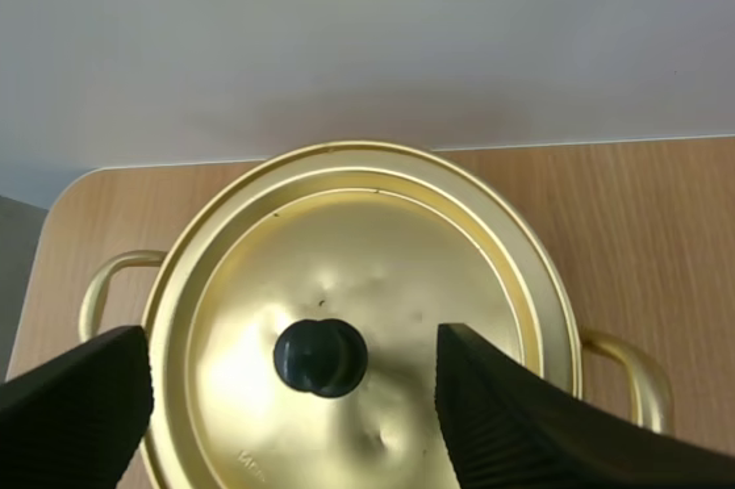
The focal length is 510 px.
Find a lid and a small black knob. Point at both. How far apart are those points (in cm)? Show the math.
Lid: pixel (347, 241), depth: about 20.2 cm
Small black knob: pixel (318, 355), depth: about 16.9 cm
Difference in the image plane: about 3.7 cm
Depth difference = 20.2 - 16.9 = 3.3 cm
Straight-line distance = sqrt(difference in the image plane^2 + depth difference^2) = sqrt(3.7^2 + 3.3^2) = 5.0 cm
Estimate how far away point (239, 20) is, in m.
0.174
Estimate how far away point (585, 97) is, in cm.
21.1
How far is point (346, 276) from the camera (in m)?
0.197
